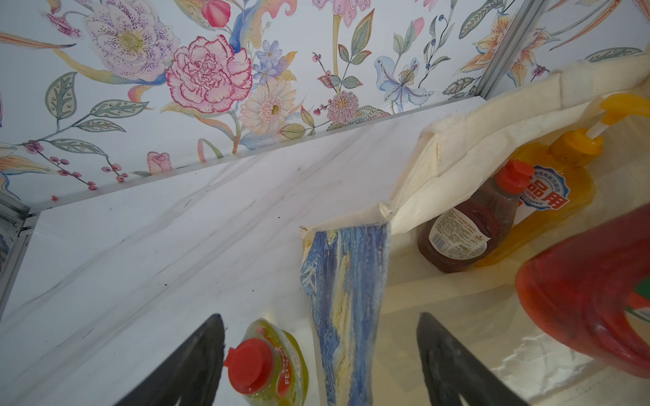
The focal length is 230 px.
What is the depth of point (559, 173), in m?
0.246
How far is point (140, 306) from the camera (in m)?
0.349
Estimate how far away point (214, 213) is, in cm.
44.2
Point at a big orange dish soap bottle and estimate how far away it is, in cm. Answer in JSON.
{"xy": [560, 192], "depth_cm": 24.0}
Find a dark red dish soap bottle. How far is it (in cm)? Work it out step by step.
Position in the image: (463, 234)
Opposite edges: (428, 260), (530, 183)
Apparent size = √((530 − 428)² + (260 − 183)²) = 128 px
Actual size ≈ 17.3 cm
Distance from the camera = focal length × actual size / apparent size = 230 × 17.3 / 128 = 31.1 cm
